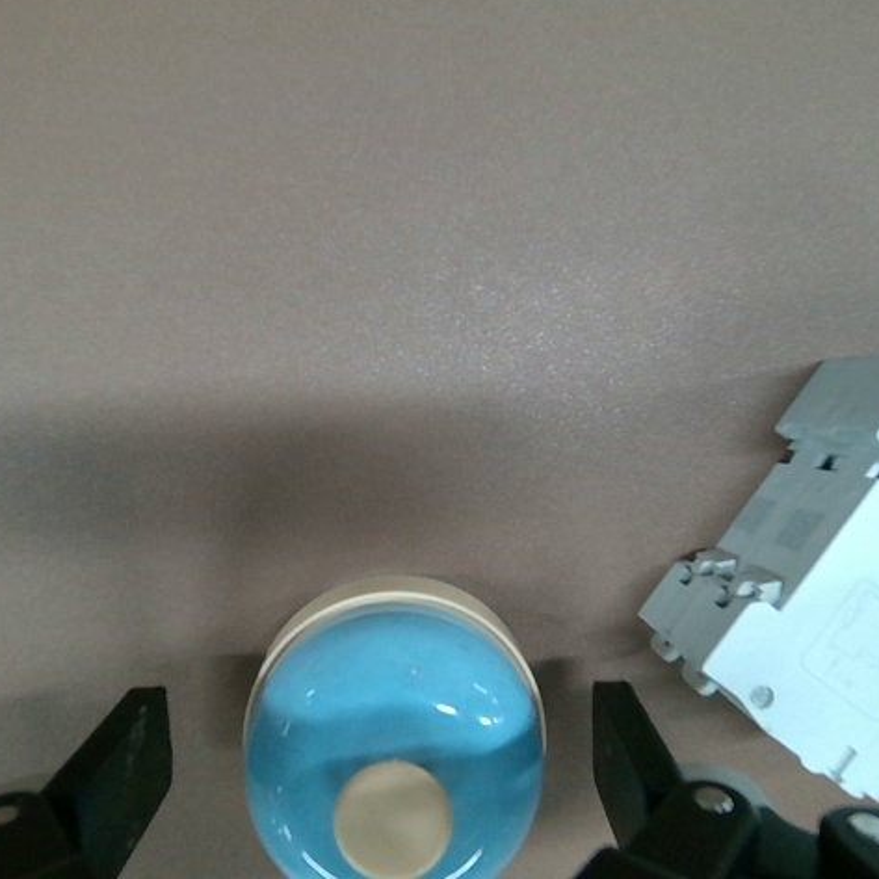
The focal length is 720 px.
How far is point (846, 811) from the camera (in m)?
0.101
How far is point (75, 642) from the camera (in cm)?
15.4
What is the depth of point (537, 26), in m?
0.153
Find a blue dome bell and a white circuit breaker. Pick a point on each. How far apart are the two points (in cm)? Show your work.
Blue dome bell: pixel (396, 742), depth ≈ 12.4 cm
White circuit breaker: pixel (870, 582), depth ≈ 12.7 cm
Gap in the image plane ≈ 8.8 cm
Depth gap = 12.7 - 12.4 = 0.3 cm
Distance = √(gap in the image plane² + depth gap²) = √(8.8² + 0.3²) = 8.8 cm
